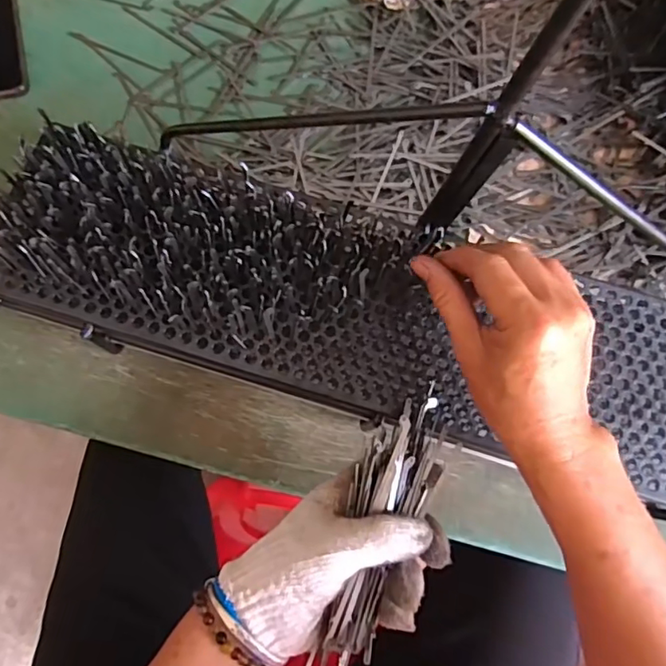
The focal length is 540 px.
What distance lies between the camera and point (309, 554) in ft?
0.990

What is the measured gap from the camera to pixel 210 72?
523 millimetres

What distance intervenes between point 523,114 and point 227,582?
493mm

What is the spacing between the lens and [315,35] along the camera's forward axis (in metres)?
0.546

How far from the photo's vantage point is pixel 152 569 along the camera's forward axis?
49.4 cm

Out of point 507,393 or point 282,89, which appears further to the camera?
point 282,89

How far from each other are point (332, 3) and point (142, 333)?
0.422 m

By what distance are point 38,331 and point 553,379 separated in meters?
0.397

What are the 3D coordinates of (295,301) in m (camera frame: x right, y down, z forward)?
(-0.028, -0.023, 0.382)

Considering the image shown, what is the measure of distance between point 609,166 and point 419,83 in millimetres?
203

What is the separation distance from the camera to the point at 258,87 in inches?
20.70

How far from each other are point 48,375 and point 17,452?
704 millimetres

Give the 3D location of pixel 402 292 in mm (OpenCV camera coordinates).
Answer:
(50, -30, 397)

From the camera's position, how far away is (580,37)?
1.880ft

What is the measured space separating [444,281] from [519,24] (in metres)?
0.416

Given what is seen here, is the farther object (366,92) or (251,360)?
(366,92)

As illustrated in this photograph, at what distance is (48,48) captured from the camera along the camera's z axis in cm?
51.0

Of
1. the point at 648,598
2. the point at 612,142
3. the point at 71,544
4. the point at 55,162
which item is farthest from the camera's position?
the point at 612,142

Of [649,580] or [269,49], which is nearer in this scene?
[649,580]

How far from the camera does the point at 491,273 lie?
0.281 meters

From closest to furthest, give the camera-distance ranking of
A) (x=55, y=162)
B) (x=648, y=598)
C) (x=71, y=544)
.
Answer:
(x=648, y=598) → (x=55, y=162) → (x=71, y=544)

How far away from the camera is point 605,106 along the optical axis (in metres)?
0.542

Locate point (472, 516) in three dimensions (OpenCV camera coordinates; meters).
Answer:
(0.109, 0.145, 0.444)
